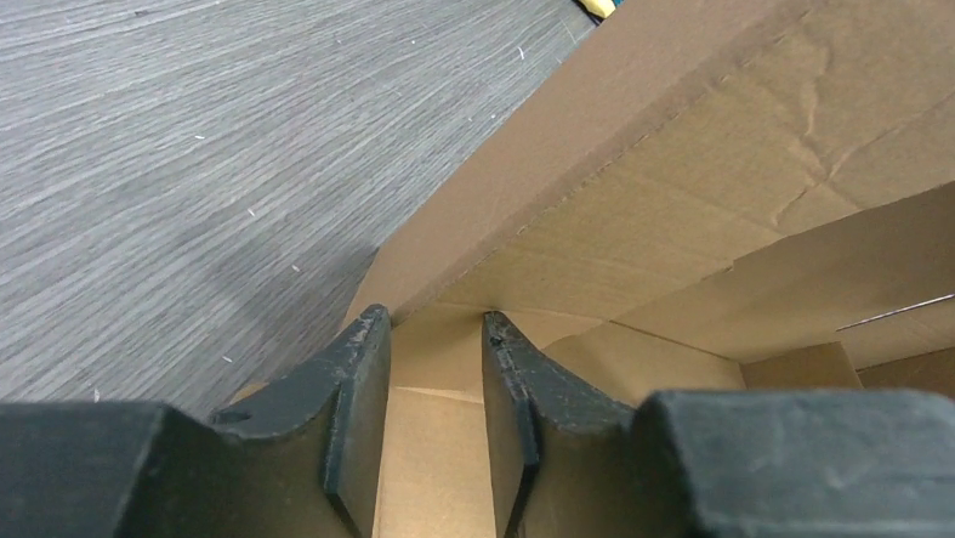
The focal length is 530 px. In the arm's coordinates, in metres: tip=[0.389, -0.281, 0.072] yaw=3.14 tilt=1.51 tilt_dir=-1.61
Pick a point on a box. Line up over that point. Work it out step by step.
Box: at (694, 216)
Going straight down, the gripper lands at: (433, 318)
Gap right in the image ≈ 0.022 m
Gap up in the image ≈ -0.004 m
Image right, in the arm's axes = (cos(yaw), sin(yaw)) = (cos(3.14), sin(3.14)) = (-1.000, 0.002)
Image up, in the arm's axes = (-sin(yaw), cos(yaw)) = (-0.002, -1.000)
Move = gap right * image right + gap up * image up = 0.022 * (-1.000, 0.002) + (-0.004) * (-0.002, -1.000) = (-0.022, 0.004) m
New position = tip + move = (0.389, -0.281) + (-0.022, 0.004) = (0.367, -0.277) m
Length of the move = sqrt((-0.022)^2 + 0.004^2) = 0.022 m
Lined up before the move (within 0.02 m)? 0.022 >= 0.02, so no
